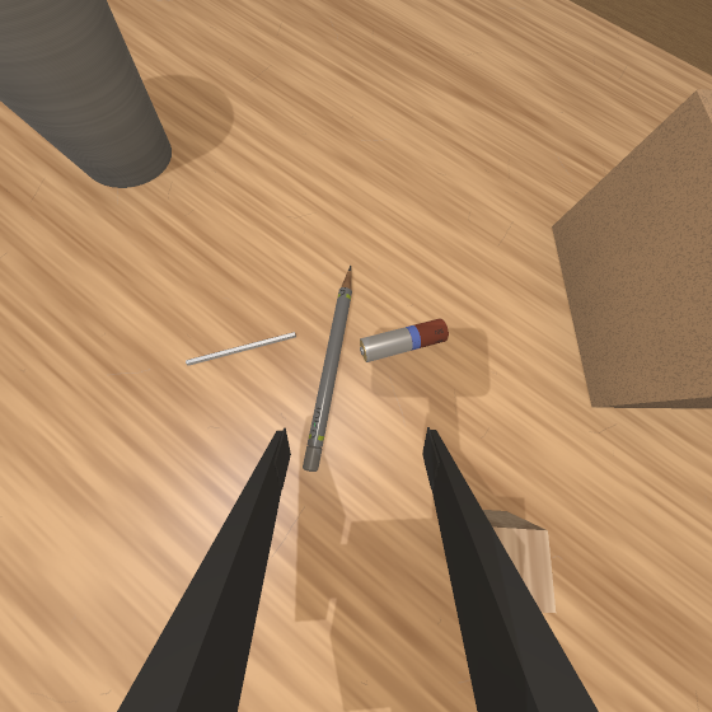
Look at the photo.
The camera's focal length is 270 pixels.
<question>How far from the pen at pixel 328,378 is the cup at pixel 80,89? Roughly is fine.</question>
<answer>18 cm</answer>
<question>How far from point 581,202 is point 628,197? Roughly is fine.</question>
<answer>3 cm</answer>
<question>How far from point 19,696 is point 286,182? Roughly is fine.</question>
<answer>29 cm</answer>
<question>How far from the battery at pixel 403,340 is point 298,388? Roughly is fine.</question>
<answer>7 cm</answer>
<question>I'd like the distance from the camera to the battery at pixel 403,340. Roughly is fine.</question>
<answer>15 cm</answer>
<question>Can you see whether the cup at pixel 80,89 or point 286,182 is farther from the camera?</question>
<answer>point 286,182</answer>
<question>Is distance camera to point 129,115 smaller than 7 cm?</question>
<answer>nope</answer>
